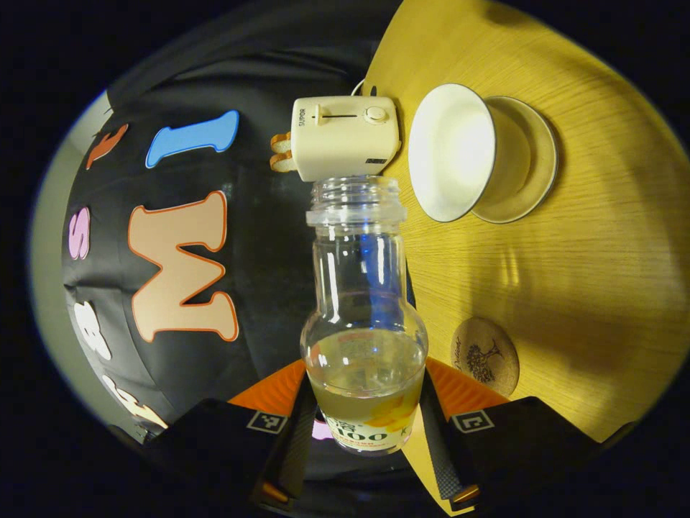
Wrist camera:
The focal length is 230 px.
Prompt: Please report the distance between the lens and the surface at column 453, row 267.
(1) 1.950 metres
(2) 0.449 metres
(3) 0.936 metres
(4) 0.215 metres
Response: 4

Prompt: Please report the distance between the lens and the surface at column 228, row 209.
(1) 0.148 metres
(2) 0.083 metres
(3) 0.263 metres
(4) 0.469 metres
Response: 4

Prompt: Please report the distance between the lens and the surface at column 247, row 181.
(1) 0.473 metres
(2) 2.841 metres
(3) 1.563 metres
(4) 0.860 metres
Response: 1

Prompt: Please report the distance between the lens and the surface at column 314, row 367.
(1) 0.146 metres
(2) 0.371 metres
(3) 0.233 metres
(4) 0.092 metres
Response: 4

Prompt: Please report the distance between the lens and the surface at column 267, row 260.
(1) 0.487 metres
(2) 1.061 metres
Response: 1

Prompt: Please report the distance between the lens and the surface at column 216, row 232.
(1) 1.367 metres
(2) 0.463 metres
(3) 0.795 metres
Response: 2

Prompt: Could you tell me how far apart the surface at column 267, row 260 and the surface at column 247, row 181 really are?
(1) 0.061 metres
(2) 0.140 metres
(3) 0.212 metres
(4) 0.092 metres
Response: 3

